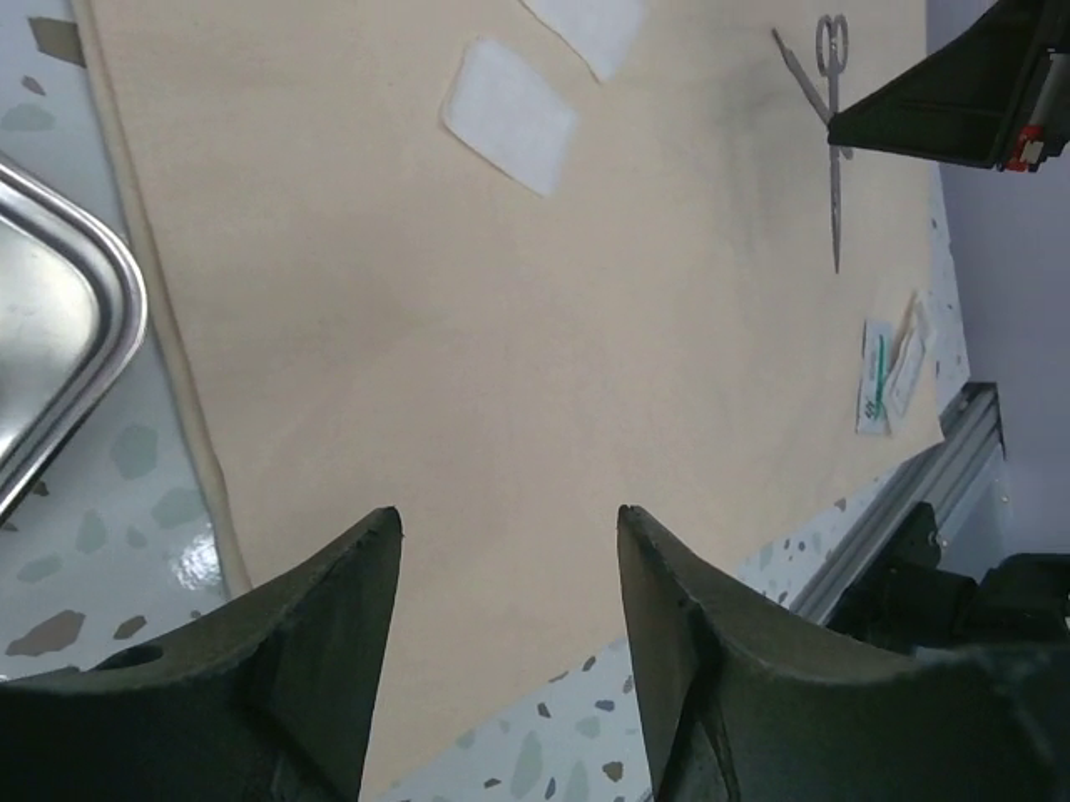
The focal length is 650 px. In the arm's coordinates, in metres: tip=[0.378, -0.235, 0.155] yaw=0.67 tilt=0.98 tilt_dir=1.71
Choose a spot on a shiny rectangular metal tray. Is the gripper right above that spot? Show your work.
Shiny rectangular metal tray: at (72, 288)
Going straight down, the gripper lands at: (314, 455)
Gap right in the picture ≈ -0.077 m
Gap up in the picture ≈ 0.059 m
Picture right, in the arm's axes = (cos(yaw), sin(yaw)) = (cos(0.67), sin(0.67)) = (0.784, 0.621)
Picture up, in the arm's axes = (-sin(yaw), cos(yaw)) = (-0.621, 0.784)
Move = gap right × picture right + gap up × picture up = -0.077 × (0.784, 0.621) + 0.059 × (-0.621, 0.784) = (-0.097, -0.002) m
Goal = tip + move = (0.378, -0.235) + (-0.097, -0.002) = (0.281, -0.237) m
Length of the move = √((-0.097)² + (-0.002)²) = 0.097 m
Lined up (within 0.02 m)? 0.097 ≥ 0.02, so no
